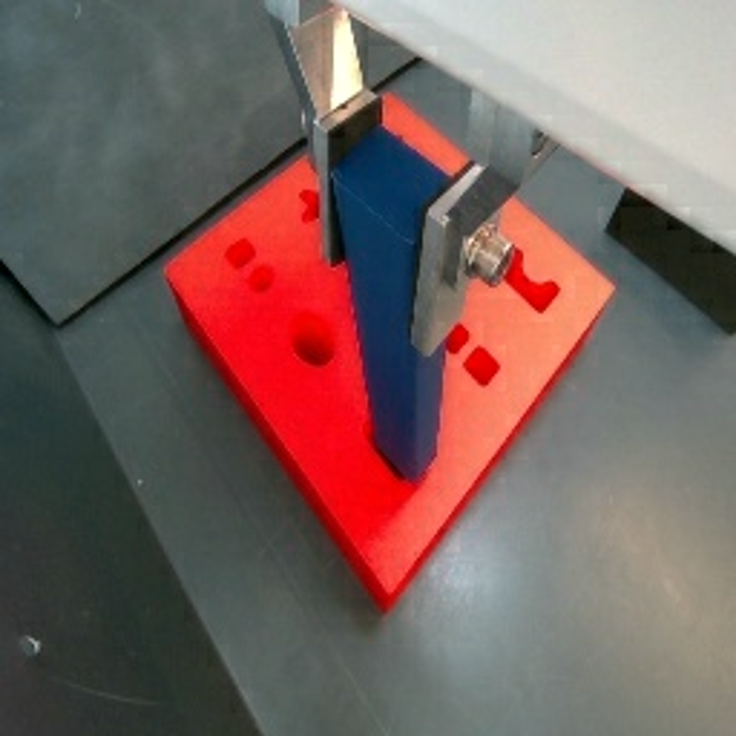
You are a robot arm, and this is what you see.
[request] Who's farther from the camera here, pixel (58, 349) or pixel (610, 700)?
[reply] pixel (58, 349)
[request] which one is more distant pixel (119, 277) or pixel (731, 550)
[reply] pixel (119, 277)
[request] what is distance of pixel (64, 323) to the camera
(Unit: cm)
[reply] 36.3
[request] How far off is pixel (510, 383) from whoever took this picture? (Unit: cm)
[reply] 28.6
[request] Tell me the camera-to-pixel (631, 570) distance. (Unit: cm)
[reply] 28.9
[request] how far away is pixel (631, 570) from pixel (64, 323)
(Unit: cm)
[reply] 44.1
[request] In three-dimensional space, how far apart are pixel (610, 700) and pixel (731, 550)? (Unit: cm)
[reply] 11.8
